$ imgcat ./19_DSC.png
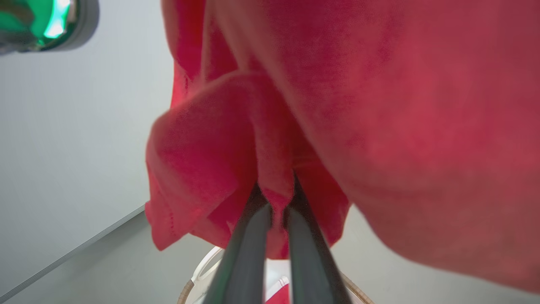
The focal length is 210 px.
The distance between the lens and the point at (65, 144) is 363 millimetres.
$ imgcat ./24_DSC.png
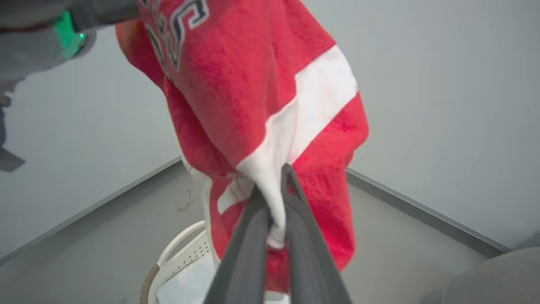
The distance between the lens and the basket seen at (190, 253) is 411 millimetres.
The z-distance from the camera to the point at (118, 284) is 442 millimetres.
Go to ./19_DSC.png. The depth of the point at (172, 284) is 464 millimetres.
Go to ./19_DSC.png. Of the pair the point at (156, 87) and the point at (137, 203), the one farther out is the point at (137, 203).
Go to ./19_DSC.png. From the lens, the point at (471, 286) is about 435 millimetres away.
